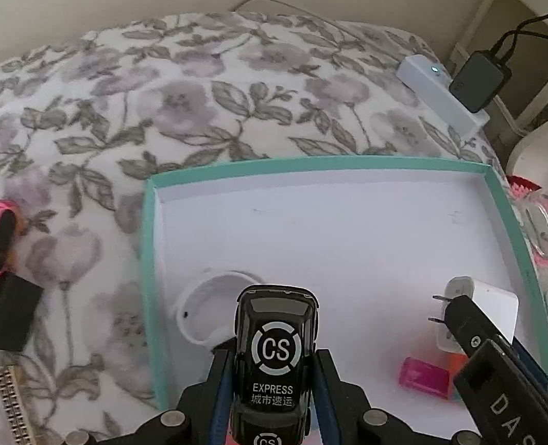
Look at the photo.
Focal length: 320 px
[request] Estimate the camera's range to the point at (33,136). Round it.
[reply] 9 inches
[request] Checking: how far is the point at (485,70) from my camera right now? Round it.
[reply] 9 inches
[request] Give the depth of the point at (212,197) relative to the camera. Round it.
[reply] 9 inches
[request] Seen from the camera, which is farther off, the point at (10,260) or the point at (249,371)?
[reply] The point at (10,260)
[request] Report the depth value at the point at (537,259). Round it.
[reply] 10 inches
